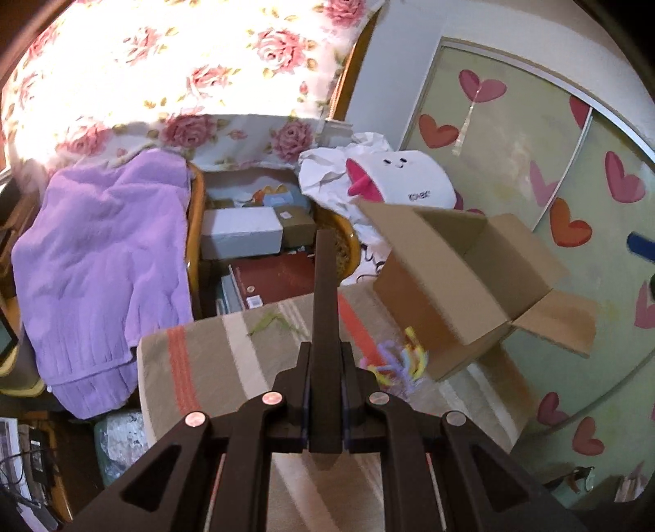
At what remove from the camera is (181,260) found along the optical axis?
19.47 inches

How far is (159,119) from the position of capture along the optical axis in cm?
54.9

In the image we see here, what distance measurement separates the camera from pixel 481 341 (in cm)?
29.9

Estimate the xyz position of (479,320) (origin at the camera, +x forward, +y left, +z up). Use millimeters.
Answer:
(232, -169, -40)

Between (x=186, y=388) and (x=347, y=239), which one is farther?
(x=347, y=239)

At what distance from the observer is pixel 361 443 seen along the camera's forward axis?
0.064m

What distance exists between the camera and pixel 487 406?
370 millimetres

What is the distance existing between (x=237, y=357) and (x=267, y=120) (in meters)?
0.806

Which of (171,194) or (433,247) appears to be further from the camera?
(171,194)

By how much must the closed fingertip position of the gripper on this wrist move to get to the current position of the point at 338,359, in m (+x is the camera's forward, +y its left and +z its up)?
(-0.035, -0.006, 0.005)

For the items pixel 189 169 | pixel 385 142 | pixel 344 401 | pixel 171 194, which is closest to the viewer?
pixel 344 401

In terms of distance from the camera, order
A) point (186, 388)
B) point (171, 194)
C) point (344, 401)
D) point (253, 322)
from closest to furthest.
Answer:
1. point (344, 401)
2. point (186, 388)
3. point (253, 322)
4. point (171, 194)

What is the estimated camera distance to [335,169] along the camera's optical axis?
800mm

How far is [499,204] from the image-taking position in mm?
782

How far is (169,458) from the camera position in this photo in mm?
49

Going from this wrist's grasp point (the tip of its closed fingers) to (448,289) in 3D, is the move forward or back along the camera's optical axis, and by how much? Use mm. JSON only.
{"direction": "forward", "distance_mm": 121}

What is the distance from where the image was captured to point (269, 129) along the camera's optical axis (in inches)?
30.65

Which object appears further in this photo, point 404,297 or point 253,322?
point 404,297

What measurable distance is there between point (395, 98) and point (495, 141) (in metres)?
0.501

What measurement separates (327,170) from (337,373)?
2.673 ft

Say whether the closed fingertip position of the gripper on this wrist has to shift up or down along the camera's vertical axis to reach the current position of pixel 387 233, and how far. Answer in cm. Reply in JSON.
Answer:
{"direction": "up", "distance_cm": 9.5}

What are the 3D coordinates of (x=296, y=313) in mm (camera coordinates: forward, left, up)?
(434, 46, -52)

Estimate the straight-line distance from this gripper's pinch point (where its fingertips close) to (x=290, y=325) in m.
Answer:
0.289

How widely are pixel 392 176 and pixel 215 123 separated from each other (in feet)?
2.056

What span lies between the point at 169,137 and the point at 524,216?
4.243ft

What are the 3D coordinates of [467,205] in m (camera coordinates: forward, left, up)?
(0.918, -0.622, 0.336)

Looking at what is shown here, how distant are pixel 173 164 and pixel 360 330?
662 millimetres
